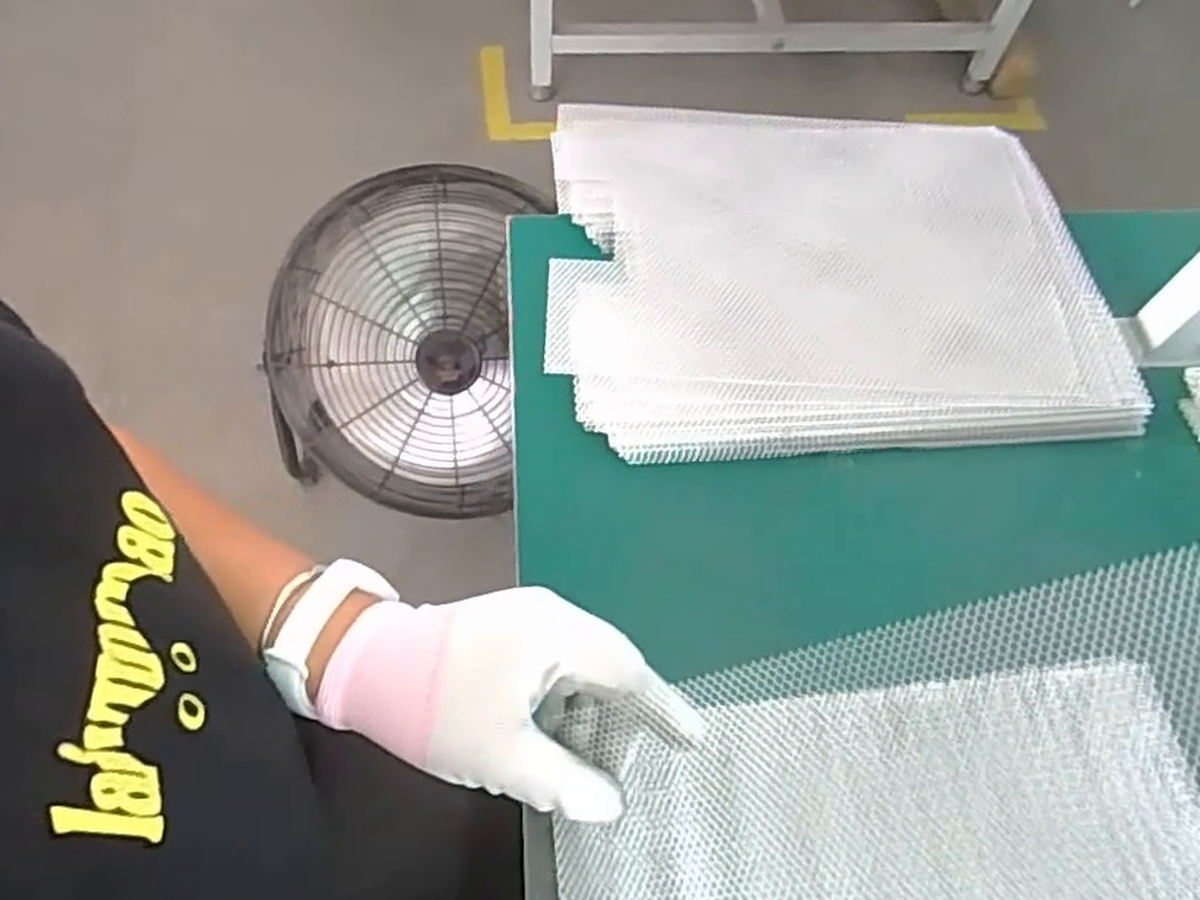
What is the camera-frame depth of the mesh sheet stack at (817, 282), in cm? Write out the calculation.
Edges: (568, 332), (1108, 305)
Actual span across the line of sight ≈ 36.4 cm
Span in the image = sqrt((1108 - 568)^2 + (332 - 305)^2) = 541 px
Focal length ≈ 860 px
Distance = focal length * actual span / span in the image = 860 * 36.4 / 541 = 57.9 cm
